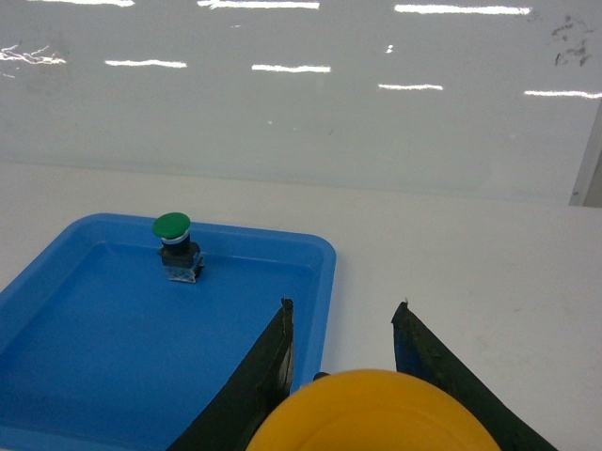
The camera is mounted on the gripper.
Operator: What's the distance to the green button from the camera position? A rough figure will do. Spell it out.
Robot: thirty-eight centimetres
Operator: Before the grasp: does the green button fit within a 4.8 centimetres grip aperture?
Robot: yes
